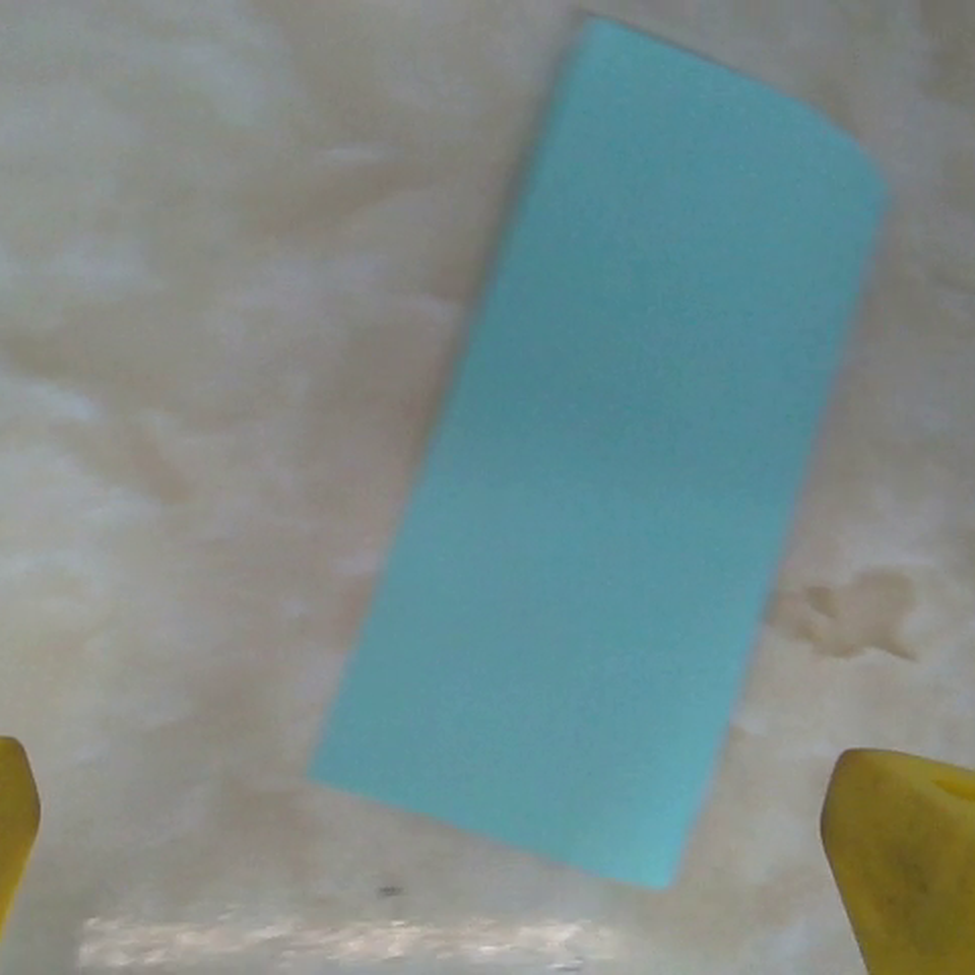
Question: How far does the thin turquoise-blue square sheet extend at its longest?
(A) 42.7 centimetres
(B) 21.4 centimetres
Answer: B

